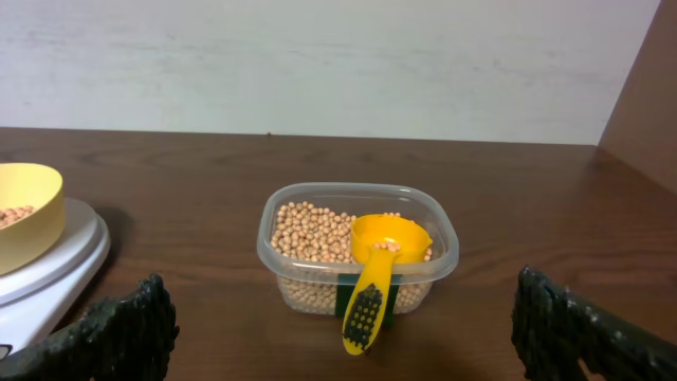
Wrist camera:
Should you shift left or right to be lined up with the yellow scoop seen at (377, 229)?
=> right
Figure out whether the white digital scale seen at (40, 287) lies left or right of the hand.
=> left
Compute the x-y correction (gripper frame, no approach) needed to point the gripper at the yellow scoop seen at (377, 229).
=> 1.4 inches right, 3.5 inches down
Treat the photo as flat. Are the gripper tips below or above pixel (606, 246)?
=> below
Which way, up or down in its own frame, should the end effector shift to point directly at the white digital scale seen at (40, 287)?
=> down
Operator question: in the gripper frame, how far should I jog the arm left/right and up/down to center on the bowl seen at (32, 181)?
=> 10.8 inches left, 2.0 inches down
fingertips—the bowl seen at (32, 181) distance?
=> 13.8 inches
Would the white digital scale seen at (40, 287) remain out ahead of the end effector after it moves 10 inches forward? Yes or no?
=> no
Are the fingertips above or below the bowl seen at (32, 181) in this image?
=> below
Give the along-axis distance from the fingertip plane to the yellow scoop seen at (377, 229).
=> 7.6 inches
